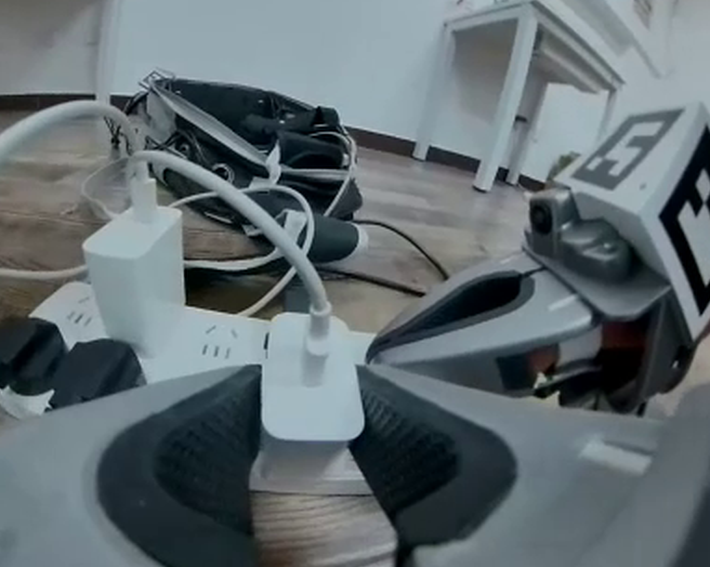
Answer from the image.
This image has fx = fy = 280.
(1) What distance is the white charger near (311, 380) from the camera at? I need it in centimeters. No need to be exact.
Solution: It's roughly 9 cm from the lens.
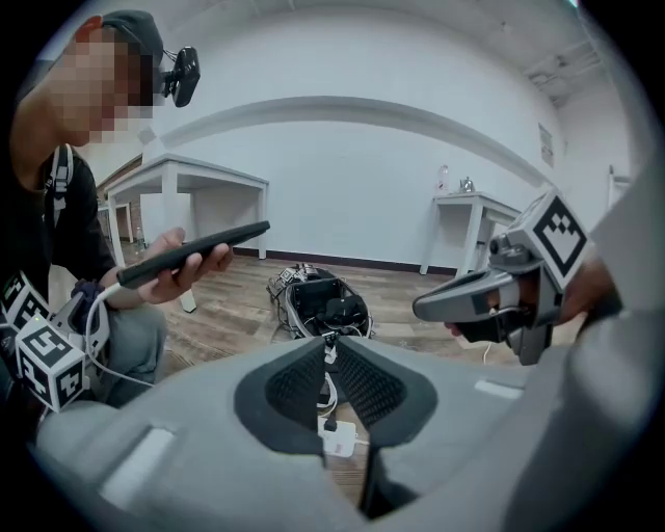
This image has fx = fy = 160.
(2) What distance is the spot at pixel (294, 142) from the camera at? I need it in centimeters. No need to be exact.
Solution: It's roughly 121 cm from the lens.
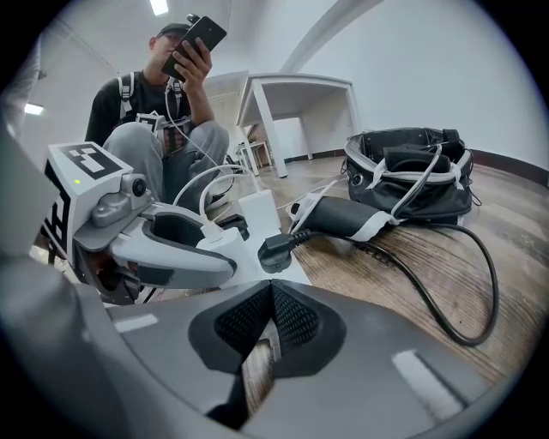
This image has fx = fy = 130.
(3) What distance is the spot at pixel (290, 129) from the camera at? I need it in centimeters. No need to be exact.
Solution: It's roughly 213 cm from the lens.
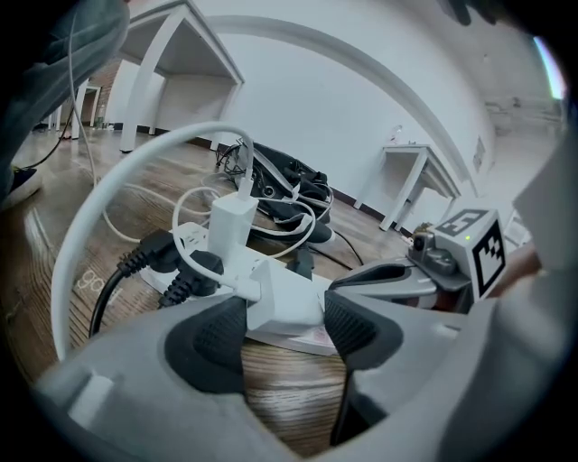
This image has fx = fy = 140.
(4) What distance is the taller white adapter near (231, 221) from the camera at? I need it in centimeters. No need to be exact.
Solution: It's roughly 11 cm from the lens.
